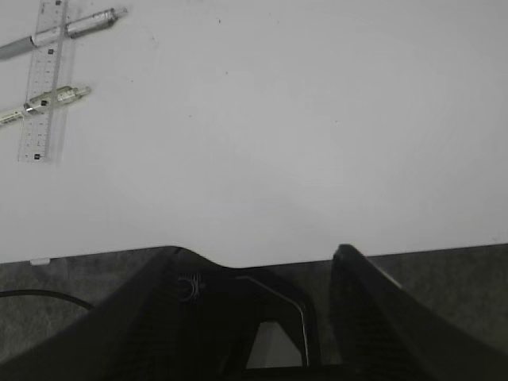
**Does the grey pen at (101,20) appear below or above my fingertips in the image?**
In the image, the grey pen at (101,20) is above the fingertips.

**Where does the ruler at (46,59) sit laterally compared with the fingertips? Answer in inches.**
From here, 7.3 inches to the left.

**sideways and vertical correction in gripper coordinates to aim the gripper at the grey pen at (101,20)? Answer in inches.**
Move 5.3 inches to the left and 2.1 inches up.

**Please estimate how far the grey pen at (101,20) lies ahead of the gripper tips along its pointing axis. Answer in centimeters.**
Estimated 30.0 centimeters.

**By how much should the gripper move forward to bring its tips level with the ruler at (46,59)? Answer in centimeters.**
About 28.4 centimeters.

